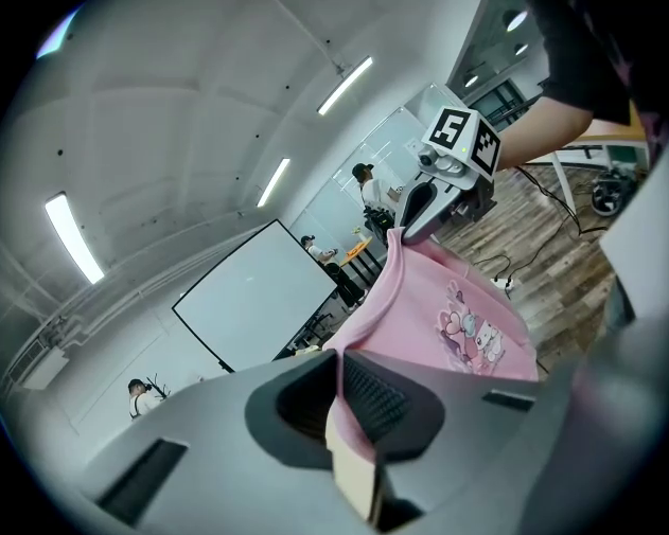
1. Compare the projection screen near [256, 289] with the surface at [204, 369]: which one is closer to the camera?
the projection screen near [256, 289]
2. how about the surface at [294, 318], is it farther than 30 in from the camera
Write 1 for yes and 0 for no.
1
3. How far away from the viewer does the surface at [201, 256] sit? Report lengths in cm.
249.4 cm
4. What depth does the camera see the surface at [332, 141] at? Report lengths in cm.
314.5 cm
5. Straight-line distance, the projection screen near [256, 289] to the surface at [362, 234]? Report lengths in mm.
2547 mm
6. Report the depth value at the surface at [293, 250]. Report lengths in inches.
57.3 in
